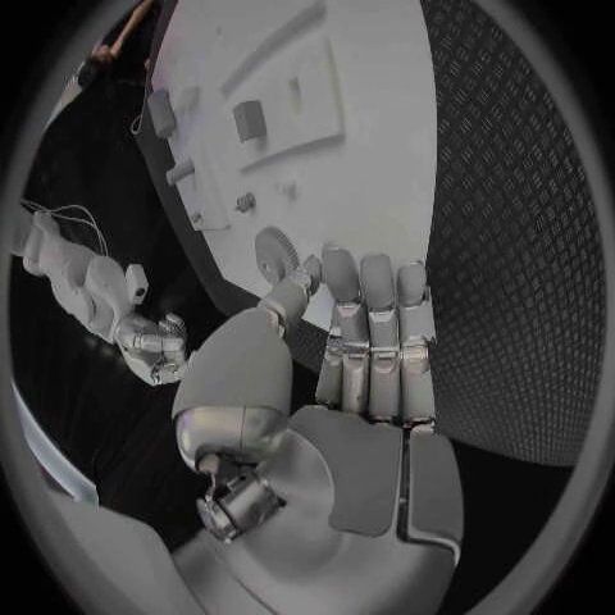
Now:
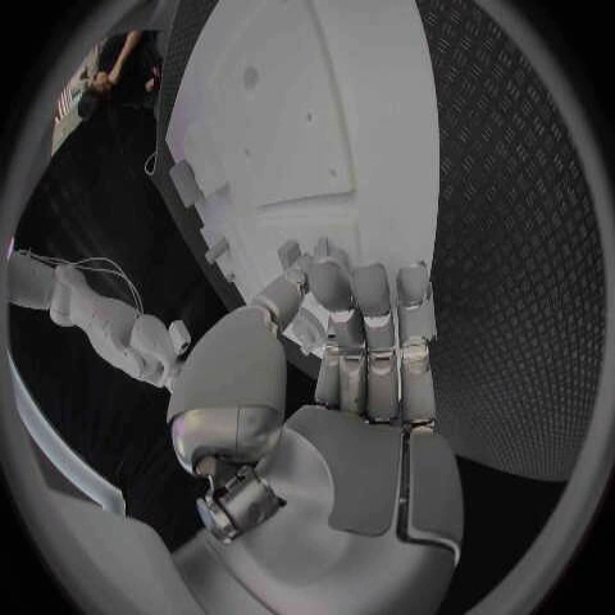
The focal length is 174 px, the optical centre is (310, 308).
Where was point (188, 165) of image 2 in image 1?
[166, 91]
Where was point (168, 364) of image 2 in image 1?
[119, 311]
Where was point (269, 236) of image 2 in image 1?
[231, 123]
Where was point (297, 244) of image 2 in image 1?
[259, 107]
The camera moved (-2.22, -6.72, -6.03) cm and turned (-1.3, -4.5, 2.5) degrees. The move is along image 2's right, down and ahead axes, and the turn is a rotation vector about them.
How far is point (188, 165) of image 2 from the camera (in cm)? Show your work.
In image 1: (166, 91)
Lens distortion: too large to triangulate
Depth by eye ≈ 19.4 cm
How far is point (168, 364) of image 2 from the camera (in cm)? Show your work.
In image 1: (119, 311)
Lens distortion: too large to triangulate
Depth by eye ≈ 25.8 cm
